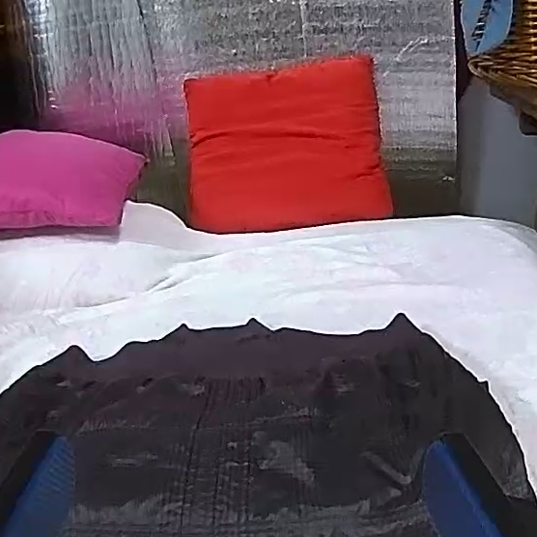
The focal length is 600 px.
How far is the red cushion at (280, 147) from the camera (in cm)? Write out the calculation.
Real size ≈ 39.1 cm
Edge pixels: (189, 158), (381, 136)
Size in the image = √((381 − 189)² + (158 − 136)²) = 193 px
Depth = focal length × real size / size in the image = 600 × 39.1 / 193 = 121.6 cm
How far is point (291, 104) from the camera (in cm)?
117.4
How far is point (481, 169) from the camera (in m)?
1.291
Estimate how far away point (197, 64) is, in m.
1.240
